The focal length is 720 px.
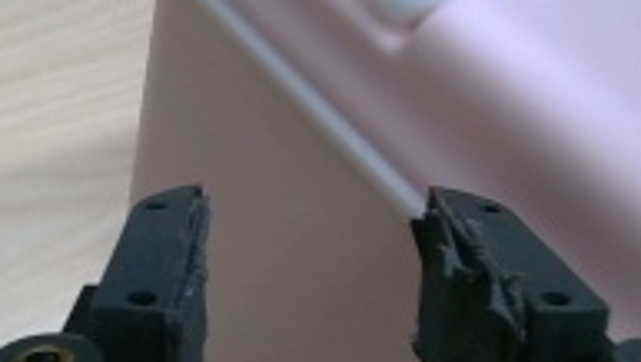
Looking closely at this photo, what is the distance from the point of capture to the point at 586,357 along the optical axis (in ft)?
0.25

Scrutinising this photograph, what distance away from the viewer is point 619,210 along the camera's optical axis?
9.0 centimetres

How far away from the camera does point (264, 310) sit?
0.17 meters

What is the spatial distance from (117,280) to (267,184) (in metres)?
0.07

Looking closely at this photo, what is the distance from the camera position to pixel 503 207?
9.6 centimetres

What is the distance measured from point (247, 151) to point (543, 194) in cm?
6.9

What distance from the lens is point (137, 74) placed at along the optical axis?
1.099ft

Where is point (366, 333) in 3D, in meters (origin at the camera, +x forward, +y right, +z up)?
(0.138, 0.009, -0.029)

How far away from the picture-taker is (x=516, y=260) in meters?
0.08

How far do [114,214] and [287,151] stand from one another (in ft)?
0.51

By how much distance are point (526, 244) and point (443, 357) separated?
0.02 meters

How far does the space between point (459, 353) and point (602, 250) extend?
0.02 meters

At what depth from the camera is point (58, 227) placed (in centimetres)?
25.7

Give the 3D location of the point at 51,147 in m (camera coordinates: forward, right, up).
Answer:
(0.284, -0.109, 0.013)

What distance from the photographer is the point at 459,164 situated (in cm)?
9.8

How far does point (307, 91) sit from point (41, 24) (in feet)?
0.83

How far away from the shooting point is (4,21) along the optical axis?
33.5 centimetres

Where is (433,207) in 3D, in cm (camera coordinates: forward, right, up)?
(9.8, 1.5, -0.4)
